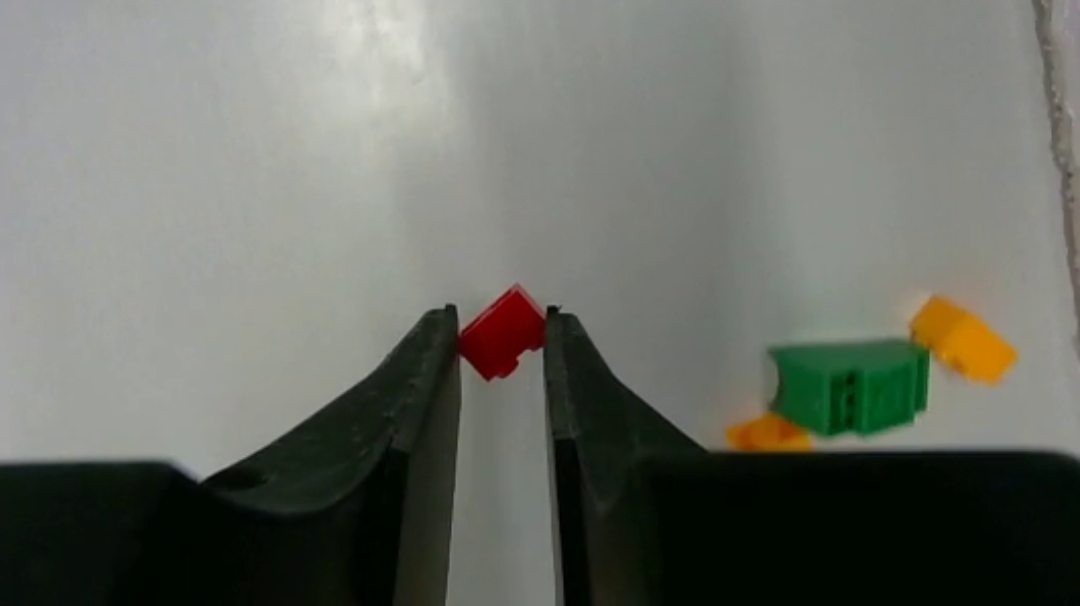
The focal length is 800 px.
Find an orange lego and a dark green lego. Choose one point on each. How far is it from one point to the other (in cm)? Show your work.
Orange lego: at (963, 342), depth: about 17.6 cm
Dark green lego: at (867, 385), depth: about 17.1 cm
Offset in the image plane: about 2.5 cm
Depth offset = 17.6 - 17.1 = 0.5 cm
Straight-line distance = sqrt(offset in the image plane^2 + depth offset^2) = sqrt(2.5^2 + 0.5^2) = 2.5 cm
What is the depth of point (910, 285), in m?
0.186
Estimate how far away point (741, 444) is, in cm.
18.7
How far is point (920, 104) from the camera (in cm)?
17.9
